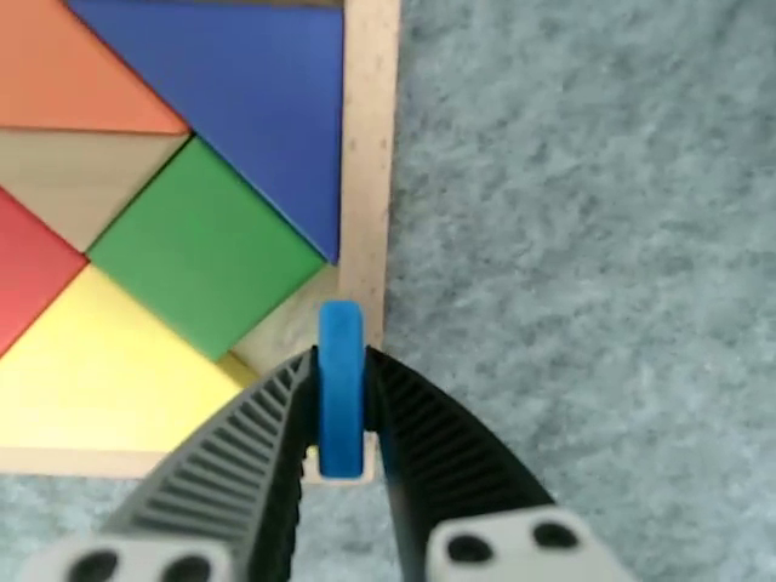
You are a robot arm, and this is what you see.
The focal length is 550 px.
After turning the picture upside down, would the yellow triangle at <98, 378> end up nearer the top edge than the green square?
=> yes
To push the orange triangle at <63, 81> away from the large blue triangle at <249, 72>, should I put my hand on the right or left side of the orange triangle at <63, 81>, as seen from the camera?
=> right
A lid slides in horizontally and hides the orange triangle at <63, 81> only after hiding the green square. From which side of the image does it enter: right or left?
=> right
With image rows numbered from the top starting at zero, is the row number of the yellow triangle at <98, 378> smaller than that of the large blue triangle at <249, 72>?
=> no
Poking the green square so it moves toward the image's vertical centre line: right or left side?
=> left
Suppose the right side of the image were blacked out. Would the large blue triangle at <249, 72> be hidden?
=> no
